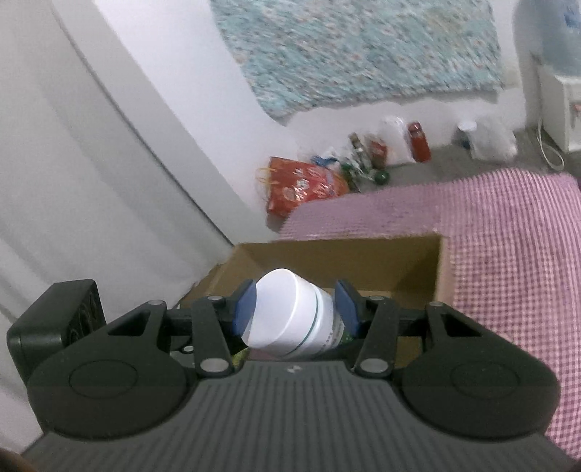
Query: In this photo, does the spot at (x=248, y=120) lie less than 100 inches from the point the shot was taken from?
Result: Yes
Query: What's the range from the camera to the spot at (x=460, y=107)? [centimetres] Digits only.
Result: 105.9
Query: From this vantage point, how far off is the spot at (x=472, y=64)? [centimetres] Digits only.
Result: 86.7
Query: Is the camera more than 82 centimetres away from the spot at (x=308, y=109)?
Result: Yes
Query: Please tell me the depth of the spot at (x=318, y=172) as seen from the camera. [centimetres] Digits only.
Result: 131.9
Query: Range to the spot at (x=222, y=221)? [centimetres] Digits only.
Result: 137.1
